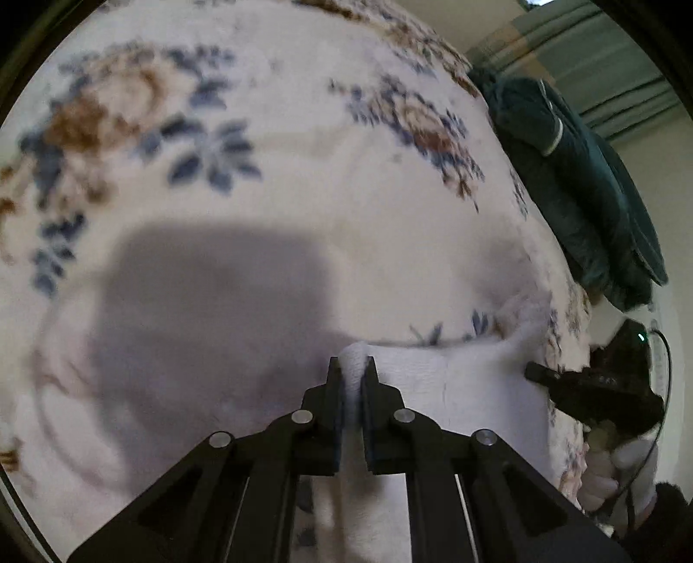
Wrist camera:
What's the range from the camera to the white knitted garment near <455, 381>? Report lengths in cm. 16.3
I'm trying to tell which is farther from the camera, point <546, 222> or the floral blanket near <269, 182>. point <546, 222>
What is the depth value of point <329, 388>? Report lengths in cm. 9.3
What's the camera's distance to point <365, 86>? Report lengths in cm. 21.2
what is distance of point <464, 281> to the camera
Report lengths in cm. 20.6
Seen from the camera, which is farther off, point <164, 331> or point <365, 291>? point <365, 291>
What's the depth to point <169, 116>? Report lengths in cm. 10.0
